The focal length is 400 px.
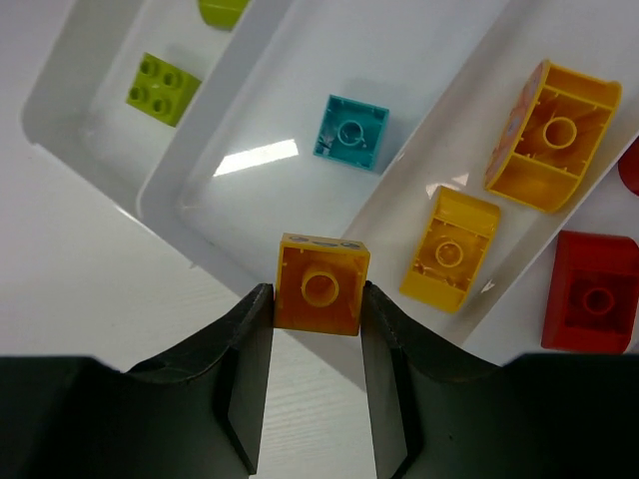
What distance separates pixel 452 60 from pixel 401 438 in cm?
19.7

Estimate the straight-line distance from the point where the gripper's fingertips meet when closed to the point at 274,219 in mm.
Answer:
94

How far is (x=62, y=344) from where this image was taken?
277 mm

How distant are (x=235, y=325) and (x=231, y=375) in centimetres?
2.3

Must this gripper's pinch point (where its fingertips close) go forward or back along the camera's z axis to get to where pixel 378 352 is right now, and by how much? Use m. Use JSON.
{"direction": "back", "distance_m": 0.051}

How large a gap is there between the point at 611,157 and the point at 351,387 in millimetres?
180

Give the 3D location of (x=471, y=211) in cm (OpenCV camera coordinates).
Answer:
(7.7, -1.3, 19.4)

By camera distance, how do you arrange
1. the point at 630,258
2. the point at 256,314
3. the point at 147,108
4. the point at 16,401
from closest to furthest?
the point at 16,401
the point at 256,314
the point at 630,258
the point at 147,108

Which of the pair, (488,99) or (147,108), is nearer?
(488,99)

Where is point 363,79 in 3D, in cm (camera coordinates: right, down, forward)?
(2.6, -8.8, 21.7)

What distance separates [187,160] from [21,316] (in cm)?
18.1

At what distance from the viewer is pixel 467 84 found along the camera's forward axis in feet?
0.676

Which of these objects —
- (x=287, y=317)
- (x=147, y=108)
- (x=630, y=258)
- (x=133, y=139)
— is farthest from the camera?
(x=133, y=139)

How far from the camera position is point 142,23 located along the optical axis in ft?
0.792

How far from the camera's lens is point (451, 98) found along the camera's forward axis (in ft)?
0.685

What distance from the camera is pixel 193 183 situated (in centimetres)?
24.2

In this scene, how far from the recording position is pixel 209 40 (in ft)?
0.766

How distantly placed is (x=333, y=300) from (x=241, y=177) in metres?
0.124

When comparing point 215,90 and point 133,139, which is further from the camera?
point 133,139

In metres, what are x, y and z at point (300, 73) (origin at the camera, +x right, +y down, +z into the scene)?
(-0.009, -0.094, 0.223)

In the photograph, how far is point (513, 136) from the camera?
17.0 centimetres

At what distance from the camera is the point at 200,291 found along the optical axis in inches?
9.92

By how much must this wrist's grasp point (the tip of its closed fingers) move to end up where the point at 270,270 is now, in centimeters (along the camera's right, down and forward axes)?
(-2.8, -0.1, 8.9)

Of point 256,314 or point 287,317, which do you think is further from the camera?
point 287,317

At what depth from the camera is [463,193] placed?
21.1cm

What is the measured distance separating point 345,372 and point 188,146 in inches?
5.93

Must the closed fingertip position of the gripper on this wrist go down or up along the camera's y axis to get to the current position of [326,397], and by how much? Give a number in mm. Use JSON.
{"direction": "down", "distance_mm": 77}
